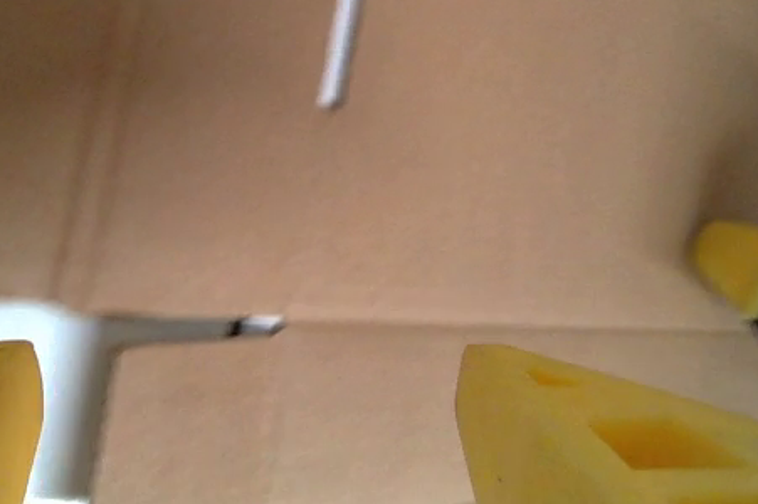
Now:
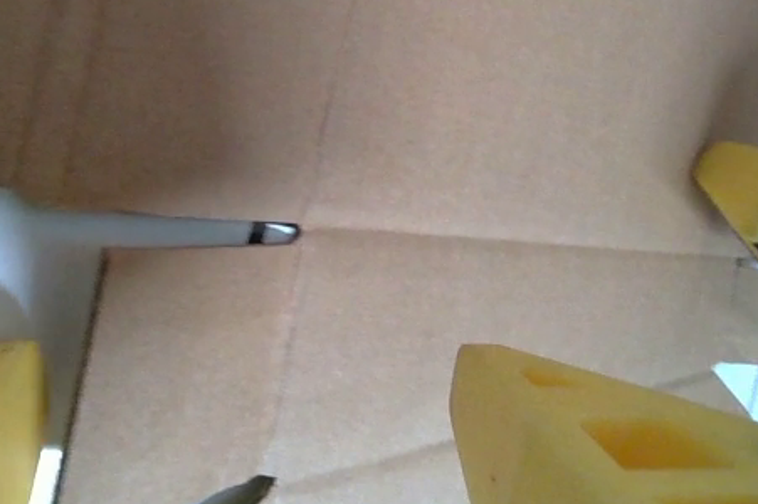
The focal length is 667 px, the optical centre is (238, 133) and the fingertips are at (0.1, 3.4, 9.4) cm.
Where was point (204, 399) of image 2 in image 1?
[203, 462]
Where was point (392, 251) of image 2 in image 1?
[371, 338]
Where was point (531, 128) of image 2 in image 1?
[498, 225]
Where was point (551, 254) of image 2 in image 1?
[533, 334]
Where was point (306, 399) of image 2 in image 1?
[296, 465]
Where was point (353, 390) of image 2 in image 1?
[340, 459]
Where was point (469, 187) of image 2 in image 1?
[441, 280]
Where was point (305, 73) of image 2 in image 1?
[274, 200]
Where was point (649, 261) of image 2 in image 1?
[647, 335]
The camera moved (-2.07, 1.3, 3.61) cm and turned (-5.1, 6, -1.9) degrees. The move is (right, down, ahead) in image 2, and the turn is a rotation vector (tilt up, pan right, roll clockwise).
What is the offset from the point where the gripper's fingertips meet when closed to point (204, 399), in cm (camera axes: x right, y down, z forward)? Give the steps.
In image 1: (203, 462)
Lens distortion: small
With the camera's turn undone = (203, 462) rotated by (5.1, -6, 1.9) degrees = (125, 392)
Shift in x = 125 - 204 = -79 px
Pixels from centre = 125 - 238 = -113 px
Depth = (focal length * move right - pixels from centre * move ahead) / shift = (667 * (-2.07) - (-113) * 3.61) / (-79) = (-1380.69 - (-407.93)) / (-79) = -972.76 / (-79) = 12.3 cm
Right of the camera = (x - centre x) * depth / focal length = (204 - 238) * 12.3 / 667 = -0.6 cm
Down from the camera = (y - centre y) * depth / focal length = (399 - 133) * 12.3 / 667 = 4.9 cm
Offset = (right, down, depth) - fingertips = (-0.6, 4.9, 12.3) - (0.1, 3.4, 9.4) = (-0.7, 1.5, 2.9) cm
Would the fingertips close on that exact spot? no
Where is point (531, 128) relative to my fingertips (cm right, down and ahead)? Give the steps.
In image 1: (498, 225)
Lens distortion: small
With the camera's turn undone = (498, 225) rotated by (5.1, -6, 1.9) degrees = (417, 170)
Shift in x = 417 - 531 = -114 px
Pixels from centre = 417 - 238 = 179 px
Depth = (focal length * move right - pixels from centre * move ahead) / shift = (667 * (-2.07) - 179 * 3.61) / (-114) = (-1380.69 - 646.19) / (-114) = -2026.88 / (-114) = 17.8 cm
Right of the camera = (x - centre x) * depth / focal length = (531 - 238) * 17.8 / 667 = 7.8 cm
Down from the camera = (y - centre y) * depth / focal length = (128 - 133) * 17.8 / 667 = -0.1 cm
Offset = (right, down, depth) - fingertips = (7.8, -0.1, 17.8) - (0.1, 3.4, 9.4) = (7.7, -3.5, 8.4) cm
Would the fingertips close on that exact spot? no
